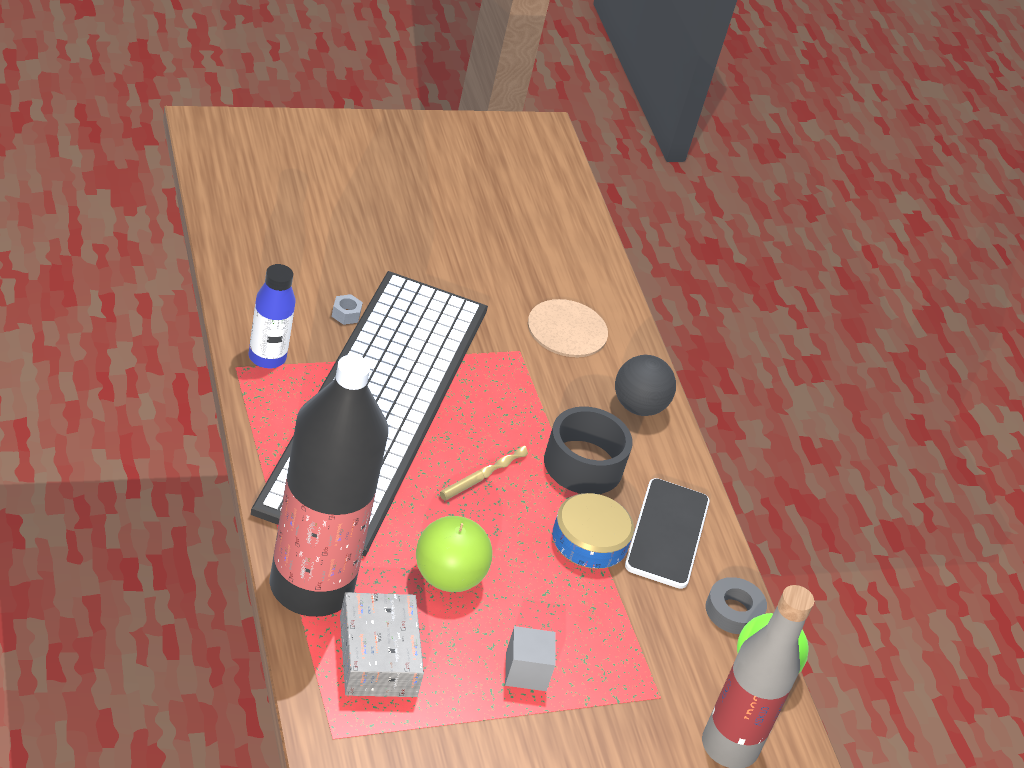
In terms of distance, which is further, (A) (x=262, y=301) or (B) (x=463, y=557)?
(A) (x=262, y=301)

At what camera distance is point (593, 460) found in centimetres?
210.6

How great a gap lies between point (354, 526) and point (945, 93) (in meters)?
2.895

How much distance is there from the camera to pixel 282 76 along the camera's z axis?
12.895 ft

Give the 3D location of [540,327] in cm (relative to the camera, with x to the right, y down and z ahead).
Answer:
(3.5, -6.9, 231.8)

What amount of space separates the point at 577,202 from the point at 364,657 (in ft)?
2.827

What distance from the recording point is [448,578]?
1950 mm

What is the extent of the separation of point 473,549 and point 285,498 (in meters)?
0.211

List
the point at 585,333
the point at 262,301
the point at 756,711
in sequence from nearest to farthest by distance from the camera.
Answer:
the point at 756,711 → the point at 262,301 → the point at 585,333

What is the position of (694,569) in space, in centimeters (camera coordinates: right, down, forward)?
(19.9, 20.2, 208.6)

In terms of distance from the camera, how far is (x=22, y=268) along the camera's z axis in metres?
3.366

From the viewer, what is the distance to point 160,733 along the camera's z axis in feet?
8.953

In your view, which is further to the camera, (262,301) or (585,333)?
(585,333)

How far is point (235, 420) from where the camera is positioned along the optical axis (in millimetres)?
2112

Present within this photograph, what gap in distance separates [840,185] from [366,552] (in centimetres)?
229.0

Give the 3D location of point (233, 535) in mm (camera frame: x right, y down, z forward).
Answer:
(-440, 239, 3020)

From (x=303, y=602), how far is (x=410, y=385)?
1.155 ft

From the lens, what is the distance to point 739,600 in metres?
2.063

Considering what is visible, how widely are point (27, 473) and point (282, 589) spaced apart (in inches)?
48.43

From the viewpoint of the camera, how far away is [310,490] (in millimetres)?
1814

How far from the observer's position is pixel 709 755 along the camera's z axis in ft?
6.256

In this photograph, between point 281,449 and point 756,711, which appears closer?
point 756,711

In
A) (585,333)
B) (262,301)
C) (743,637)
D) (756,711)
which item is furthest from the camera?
(585,333)
